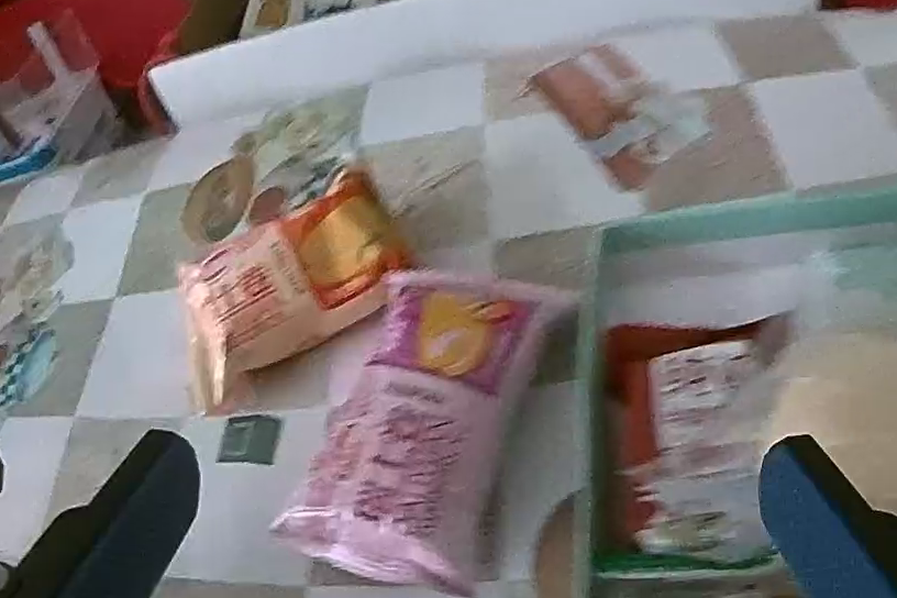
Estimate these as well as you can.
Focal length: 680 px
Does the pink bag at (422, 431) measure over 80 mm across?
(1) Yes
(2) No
2
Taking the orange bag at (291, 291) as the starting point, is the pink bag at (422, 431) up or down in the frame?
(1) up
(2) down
2
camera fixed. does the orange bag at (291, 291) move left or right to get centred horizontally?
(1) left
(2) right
2
